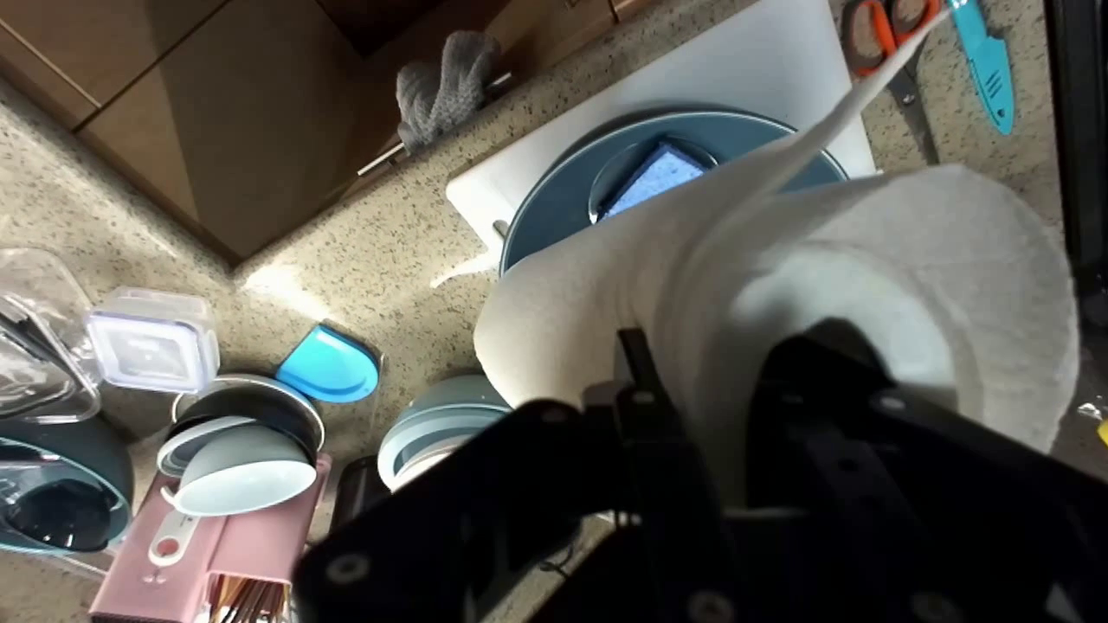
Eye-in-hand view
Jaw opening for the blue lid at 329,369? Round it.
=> Somewhere near 10 centimetres.
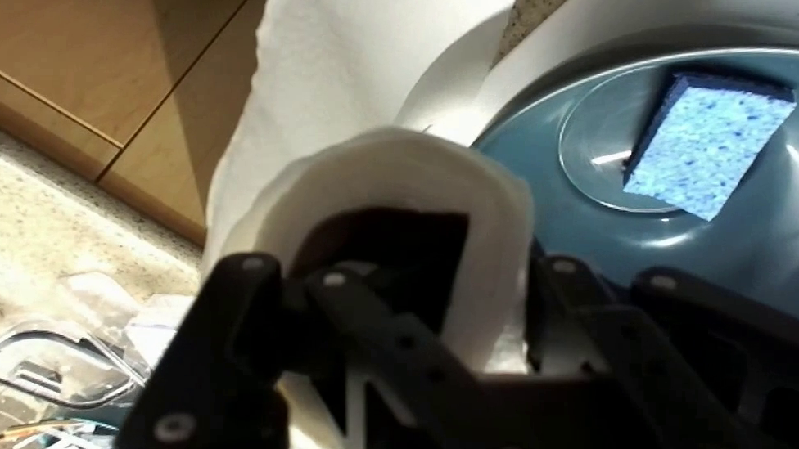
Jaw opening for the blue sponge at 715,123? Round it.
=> Somewhere near 7 centimetres.
